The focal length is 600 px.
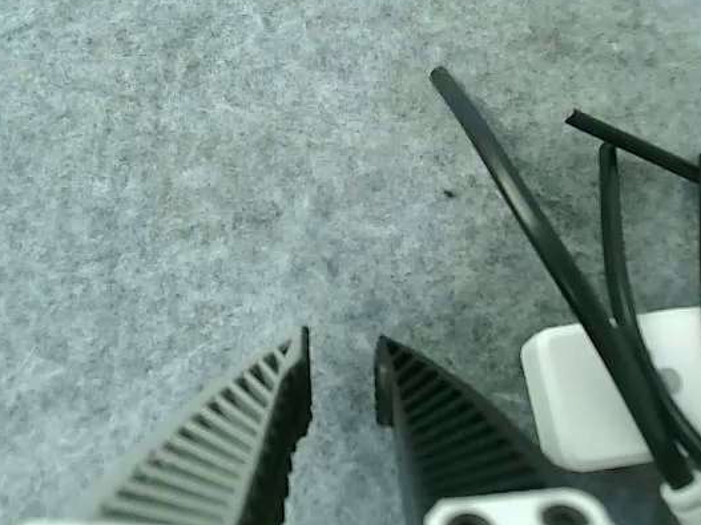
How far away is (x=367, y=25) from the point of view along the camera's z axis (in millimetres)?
149

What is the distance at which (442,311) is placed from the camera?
0.133 meters

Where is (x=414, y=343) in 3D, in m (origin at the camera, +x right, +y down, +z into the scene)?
(0.014, 0.018, 0.132)

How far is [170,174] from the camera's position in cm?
14.2

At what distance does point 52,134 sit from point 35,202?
17mm

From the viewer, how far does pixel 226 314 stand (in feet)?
0.440

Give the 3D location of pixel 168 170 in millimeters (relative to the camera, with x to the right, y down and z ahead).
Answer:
(-43, -22, 142)

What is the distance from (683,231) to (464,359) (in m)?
0.058

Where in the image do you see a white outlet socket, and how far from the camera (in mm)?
(584, 402), 113 mm

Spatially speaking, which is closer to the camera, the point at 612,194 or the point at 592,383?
the point at 592,383

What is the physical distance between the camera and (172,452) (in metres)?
0.090

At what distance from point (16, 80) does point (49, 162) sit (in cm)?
2.4

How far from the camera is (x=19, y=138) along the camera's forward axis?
14.7 centimetres

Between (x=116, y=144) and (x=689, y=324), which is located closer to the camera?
(x=689, y=324)

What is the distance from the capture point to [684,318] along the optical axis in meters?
0.115

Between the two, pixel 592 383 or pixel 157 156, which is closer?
pixel 592 383

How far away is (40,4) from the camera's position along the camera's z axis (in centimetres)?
15.3

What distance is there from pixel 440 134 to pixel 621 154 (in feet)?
0.139
